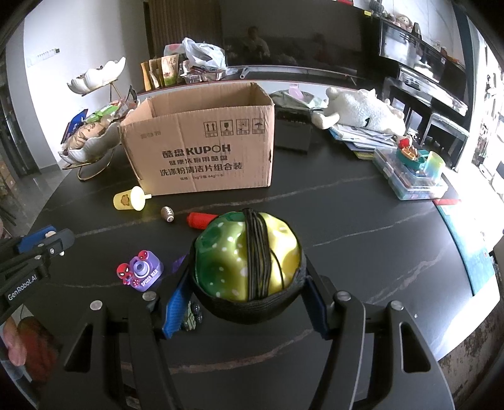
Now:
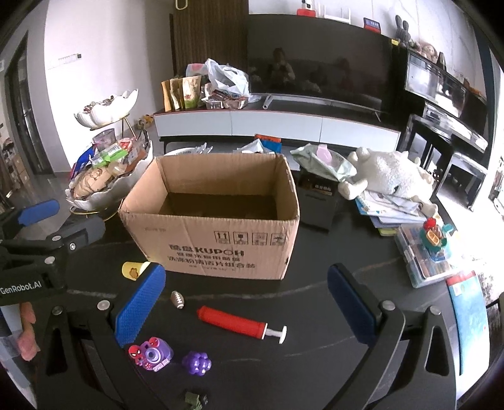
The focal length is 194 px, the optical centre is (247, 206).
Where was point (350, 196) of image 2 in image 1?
[323, 125]
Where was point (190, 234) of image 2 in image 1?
[182, 131]
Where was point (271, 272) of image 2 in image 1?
[257, 172]
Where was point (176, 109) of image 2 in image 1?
[156, 88]
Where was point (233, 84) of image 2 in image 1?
[210, 58]
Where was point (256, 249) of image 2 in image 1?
[241, 140]
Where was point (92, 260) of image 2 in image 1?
[85, 206]
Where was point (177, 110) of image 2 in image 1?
[157, 88]
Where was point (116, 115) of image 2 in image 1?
[106, 79]
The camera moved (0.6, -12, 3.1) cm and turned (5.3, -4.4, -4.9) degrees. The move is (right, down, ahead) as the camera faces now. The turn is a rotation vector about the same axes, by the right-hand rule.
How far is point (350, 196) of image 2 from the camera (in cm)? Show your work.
Same point in image 1: (323, 125)
Lens distortion: too large to triangulate
Depth: about 39.1 cm
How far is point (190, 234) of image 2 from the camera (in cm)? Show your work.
Same point in image 1: (182, 131)
Lens distortion: too large to triangulate
Depth: about 22.7 cm
